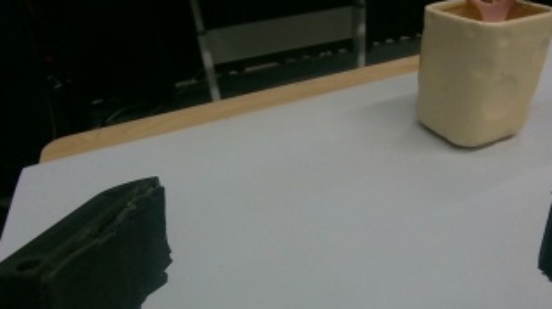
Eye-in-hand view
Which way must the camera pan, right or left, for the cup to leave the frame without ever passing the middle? Left.
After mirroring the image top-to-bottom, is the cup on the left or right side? Right.
